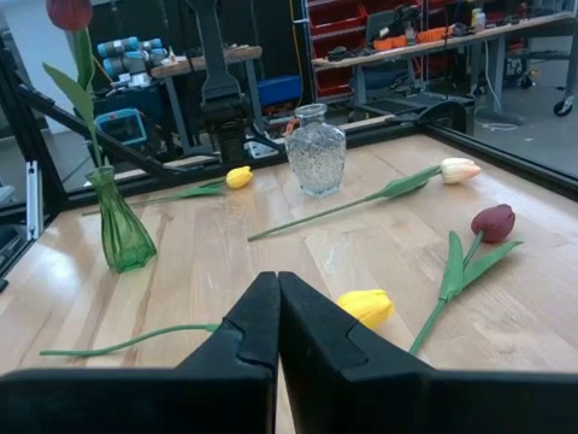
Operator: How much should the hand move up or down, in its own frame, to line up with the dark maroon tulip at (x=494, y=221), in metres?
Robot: 0.082 metres down
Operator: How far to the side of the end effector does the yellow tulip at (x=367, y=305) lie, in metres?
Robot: 0.087 metres right
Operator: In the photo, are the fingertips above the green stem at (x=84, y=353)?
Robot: yes
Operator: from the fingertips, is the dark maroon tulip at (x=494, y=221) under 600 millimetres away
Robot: yes
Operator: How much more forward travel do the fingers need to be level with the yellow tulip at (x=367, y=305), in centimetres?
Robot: roughly 16.5 centimetres
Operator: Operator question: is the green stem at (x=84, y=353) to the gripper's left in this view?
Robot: yes
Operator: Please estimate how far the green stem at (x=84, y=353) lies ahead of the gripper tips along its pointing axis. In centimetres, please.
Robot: roughly 20.2 centimetres
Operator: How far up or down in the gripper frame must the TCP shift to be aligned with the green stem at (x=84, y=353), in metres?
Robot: 0.193 metres down
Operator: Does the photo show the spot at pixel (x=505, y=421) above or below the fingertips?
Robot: below
